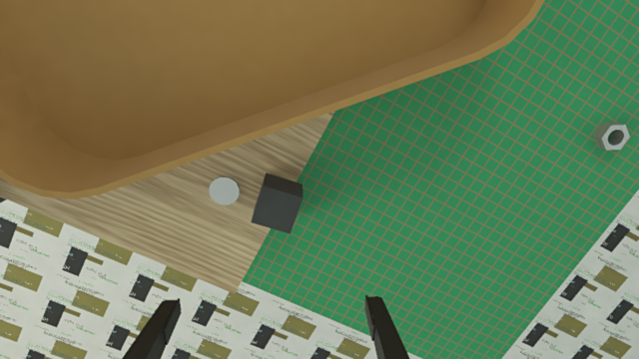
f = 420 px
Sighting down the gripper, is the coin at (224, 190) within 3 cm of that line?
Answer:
no
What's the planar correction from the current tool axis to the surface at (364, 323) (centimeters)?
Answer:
Correction is 5.5 cm to the right and 11.9 cm down.
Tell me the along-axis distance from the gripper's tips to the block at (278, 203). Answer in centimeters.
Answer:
That'd be 11.2 cm.
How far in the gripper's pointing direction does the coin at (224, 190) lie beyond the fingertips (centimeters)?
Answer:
About 13.5 cm.
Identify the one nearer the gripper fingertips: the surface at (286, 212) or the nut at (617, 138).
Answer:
The surface at (286, 212) is nearer.
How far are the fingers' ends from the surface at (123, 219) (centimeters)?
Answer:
Roughly 17.6 cm.
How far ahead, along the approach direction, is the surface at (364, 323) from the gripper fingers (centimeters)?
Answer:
Approximately 13.8 cm.
